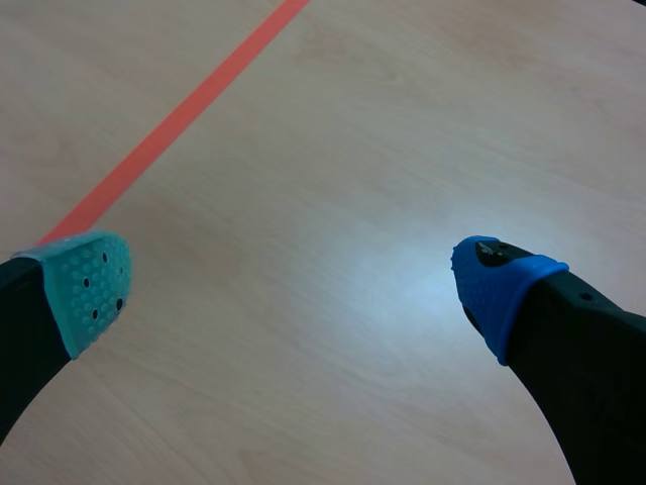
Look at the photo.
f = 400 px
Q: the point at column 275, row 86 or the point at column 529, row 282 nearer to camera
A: the point at column 529, row 282
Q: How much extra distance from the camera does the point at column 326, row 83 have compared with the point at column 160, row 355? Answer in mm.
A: 105 millimeters
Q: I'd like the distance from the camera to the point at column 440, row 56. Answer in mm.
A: 395 millimeters
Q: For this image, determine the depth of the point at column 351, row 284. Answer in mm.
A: 294 millimeters
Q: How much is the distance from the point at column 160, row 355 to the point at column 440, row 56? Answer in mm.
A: 370 millimeters
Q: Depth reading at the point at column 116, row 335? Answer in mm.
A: 262 millimeters
